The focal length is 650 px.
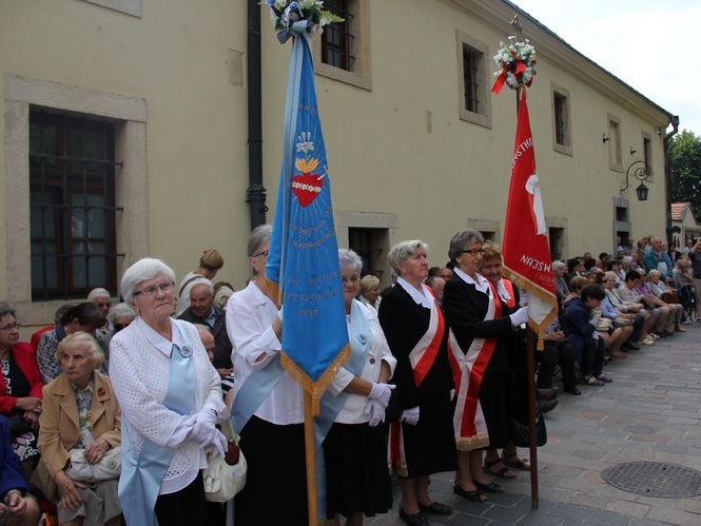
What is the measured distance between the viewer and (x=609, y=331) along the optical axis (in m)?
10.4

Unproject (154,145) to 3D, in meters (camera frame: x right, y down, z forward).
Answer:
(-2.04, -1.21, 6.67)

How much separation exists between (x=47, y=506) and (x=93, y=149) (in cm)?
370

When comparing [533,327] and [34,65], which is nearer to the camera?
[533,327]

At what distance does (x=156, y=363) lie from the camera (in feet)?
9.77

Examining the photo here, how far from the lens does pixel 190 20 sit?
704 centimetres

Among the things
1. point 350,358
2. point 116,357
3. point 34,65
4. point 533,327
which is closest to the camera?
point 116,357

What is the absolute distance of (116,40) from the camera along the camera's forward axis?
6333 mm

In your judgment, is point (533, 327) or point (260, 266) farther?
point (533, 327)

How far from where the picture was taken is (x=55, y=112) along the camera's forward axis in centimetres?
601

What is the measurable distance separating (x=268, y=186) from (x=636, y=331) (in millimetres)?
7427

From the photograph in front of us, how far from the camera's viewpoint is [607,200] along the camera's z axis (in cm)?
1875

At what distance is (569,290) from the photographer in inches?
426

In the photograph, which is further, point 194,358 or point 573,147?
point 573,147

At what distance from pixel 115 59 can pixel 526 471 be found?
17.7ft

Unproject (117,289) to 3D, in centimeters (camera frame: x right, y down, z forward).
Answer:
(-238, 27, 655)

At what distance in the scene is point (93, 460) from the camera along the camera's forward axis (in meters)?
3.63

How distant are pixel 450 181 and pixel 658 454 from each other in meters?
6.58

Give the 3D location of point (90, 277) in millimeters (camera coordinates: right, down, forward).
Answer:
(-2573, 146, 6335)

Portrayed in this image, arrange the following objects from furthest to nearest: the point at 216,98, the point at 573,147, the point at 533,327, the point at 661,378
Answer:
1. the point at 573,147
2. the point at 661,378
3. the point at 216,98
4. the point at 533,327

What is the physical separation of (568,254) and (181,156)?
38.0 feet

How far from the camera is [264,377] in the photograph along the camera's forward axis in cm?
331

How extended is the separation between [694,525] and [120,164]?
5.76 m
